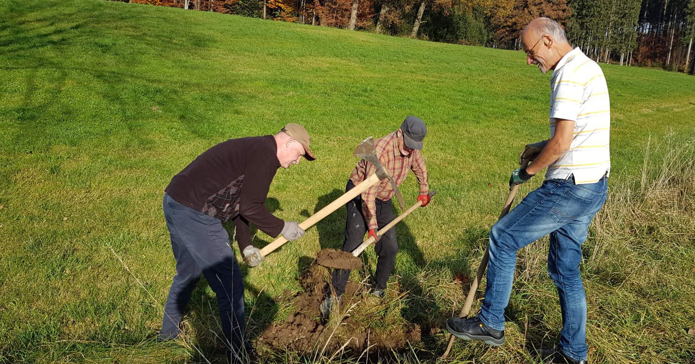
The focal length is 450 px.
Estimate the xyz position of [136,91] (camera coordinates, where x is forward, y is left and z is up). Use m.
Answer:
(11.16, 5.19, 2.22)

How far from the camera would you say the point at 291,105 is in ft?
40.2

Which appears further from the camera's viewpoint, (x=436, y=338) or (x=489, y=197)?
(x=489, y=197)

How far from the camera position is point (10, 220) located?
5451 mm

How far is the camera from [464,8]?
42.7 m

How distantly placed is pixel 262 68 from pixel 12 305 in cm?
1266

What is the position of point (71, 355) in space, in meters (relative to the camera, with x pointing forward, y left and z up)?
(3.39, 2.07, -1.30)

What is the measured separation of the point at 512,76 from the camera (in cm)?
2095

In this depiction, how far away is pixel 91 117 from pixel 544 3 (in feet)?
191

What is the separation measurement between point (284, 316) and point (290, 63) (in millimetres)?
14098

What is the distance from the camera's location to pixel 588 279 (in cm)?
476

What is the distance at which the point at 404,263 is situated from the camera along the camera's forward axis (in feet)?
17.4

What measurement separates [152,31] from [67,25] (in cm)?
279

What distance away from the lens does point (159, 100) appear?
10.9m

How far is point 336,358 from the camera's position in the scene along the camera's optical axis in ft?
12.4

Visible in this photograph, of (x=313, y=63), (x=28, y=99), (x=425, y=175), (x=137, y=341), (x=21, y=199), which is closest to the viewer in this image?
(x=137, y=341)

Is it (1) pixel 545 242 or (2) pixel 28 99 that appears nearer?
(1) pixel 545 242

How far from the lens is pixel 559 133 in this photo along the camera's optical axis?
109 inches

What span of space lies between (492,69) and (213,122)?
16.3 meters

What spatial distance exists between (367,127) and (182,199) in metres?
8.40

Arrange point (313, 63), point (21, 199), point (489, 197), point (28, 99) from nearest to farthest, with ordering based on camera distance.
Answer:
point (21, 199), point (489, 197), point (28, 99), point (313, 63)

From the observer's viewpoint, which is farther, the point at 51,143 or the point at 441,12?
the point at 441,12

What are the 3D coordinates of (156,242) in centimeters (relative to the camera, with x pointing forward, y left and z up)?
(522, 221, -71)
